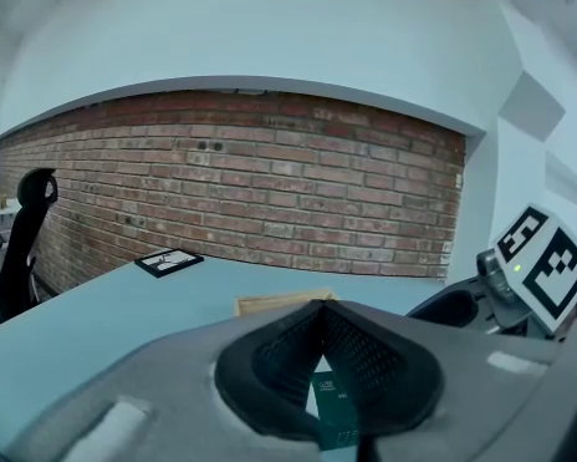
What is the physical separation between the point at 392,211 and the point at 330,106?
48.3 cm

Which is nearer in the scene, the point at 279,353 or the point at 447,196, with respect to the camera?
the point at 279,353

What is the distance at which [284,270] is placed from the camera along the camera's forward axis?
28.79 inches

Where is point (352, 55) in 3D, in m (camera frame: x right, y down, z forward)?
(0.189, -0.588, 0.447)

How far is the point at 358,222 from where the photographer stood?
68.8 centimetres

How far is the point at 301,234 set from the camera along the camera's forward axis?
2.363 ft

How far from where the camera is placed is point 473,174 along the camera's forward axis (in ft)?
1.766

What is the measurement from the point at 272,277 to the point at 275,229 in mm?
177

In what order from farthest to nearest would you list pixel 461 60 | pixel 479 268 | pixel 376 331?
pixel 461 60 > pixel 479 268 > pixel 376 331

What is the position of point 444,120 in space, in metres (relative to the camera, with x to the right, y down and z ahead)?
(0.578, -0.418, 0.483)

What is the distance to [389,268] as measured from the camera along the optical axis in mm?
709

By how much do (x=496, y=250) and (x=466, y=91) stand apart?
0.801 metres

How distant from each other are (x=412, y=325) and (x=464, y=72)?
0.972 metres

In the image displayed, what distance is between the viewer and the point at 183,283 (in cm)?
54.9

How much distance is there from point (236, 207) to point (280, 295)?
16.98 inches

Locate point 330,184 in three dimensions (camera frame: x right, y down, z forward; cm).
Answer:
(15.3, -17.2, 67.4)

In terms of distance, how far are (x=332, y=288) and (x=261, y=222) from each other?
0.355 m

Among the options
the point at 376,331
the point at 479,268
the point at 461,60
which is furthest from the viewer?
the point at 461,60

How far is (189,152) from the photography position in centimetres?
71.1

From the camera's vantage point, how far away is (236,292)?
54.8 cm

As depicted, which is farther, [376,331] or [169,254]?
[169,254]

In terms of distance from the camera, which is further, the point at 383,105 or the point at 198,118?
the point at 198,118

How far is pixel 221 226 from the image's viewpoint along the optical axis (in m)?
0.749
